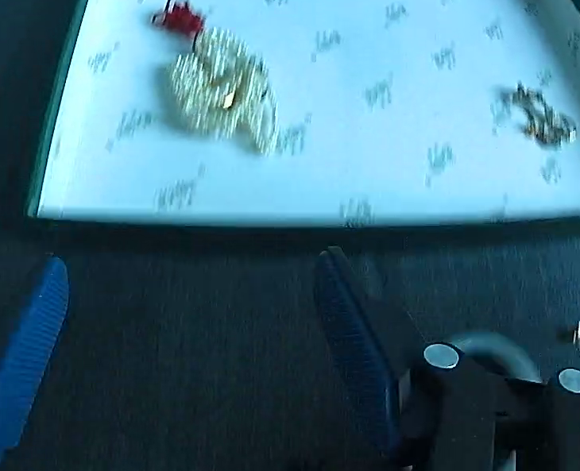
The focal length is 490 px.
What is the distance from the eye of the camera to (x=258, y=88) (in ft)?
0.737

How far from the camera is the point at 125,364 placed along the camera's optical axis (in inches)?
6.81

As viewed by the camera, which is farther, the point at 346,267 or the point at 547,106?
the point at 547,106

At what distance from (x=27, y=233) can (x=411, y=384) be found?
0.171 m

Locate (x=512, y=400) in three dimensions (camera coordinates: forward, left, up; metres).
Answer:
(0.080, -0.042, -0.032)

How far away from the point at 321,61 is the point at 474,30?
12.0 cm

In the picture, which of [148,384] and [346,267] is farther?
[148,384]

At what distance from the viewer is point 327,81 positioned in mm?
247

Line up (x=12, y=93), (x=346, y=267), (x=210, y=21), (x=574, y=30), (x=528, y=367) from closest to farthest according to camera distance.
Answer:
1. (x=346, y=267)
2. (x=528, y=367)
3. (x=12, y=93)
4. (x=210, y=21)
5. (x=574, y=30)

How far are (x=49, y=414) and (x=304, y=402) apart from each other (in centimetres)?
9.5

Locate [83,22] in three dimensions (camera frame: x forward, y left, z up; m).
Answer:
(0.208, 0.101, 0.104)

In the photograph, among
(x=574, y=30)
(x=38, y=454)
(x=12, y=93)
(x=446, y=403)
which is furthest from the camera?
(x=574, y=30)

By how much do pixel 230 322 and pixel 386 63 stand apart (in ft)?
0.547

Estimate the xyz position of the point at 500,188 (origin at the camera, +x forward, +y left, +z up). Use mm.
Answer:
(235, -109, 19)

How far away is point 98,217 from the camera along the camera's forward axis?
0.155 metres

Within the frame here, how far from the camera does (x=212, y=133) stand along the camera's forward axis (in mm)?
221

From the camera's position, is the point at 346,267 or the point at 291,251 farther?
the point at 291,251

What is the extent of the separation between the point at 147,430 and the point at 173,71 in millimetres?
164

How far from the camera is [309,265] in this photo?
203 millimetres

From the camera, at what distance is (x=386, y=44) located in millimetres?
267

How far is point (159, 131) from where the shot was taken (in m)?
0.217

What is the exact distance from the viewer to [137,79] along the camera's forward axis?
228 millimetres

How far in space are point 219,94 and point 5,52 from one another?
0.431 ft
